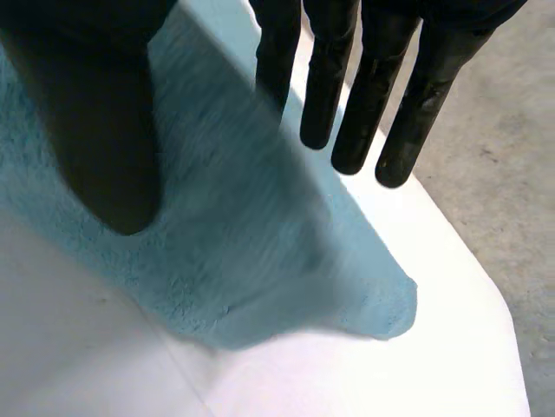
1. Seen from the camera, which is farther off, point (362, 405) or point (542, 201)?
Point (542, 201)
2. How far is point (420, 257) from me, looking through this camera?
436 millimetres
3. Which is closer to the camera if you compare point (431, 342) and point (524, 115)?
Point (431, 342)
4. Find the distance between point (485, 286) and the camera.
533 millimetres
5. Report the depth value at point (492, 76).
498 millimetres
6. Please compute the straight-line distance between point (431, 342) and point (362, 405).
133 millimetres
